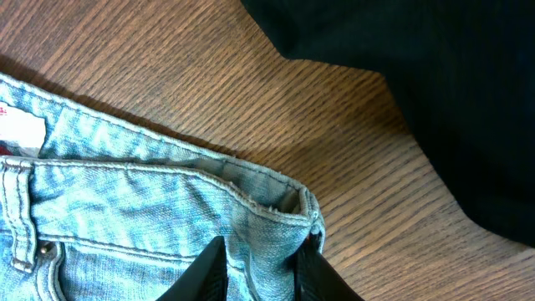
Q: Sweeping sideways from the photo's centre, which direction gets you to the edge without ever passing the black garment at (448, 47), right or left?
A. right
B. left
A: B. left
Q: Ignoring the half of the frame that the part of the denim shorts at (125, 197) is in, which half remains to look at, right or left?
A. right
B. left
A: A. right
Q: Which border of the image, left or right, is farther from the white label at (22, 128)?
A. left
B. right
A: B. right
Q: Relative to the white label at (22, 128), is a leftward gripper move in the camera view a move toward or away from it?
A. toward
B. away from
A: A. toward
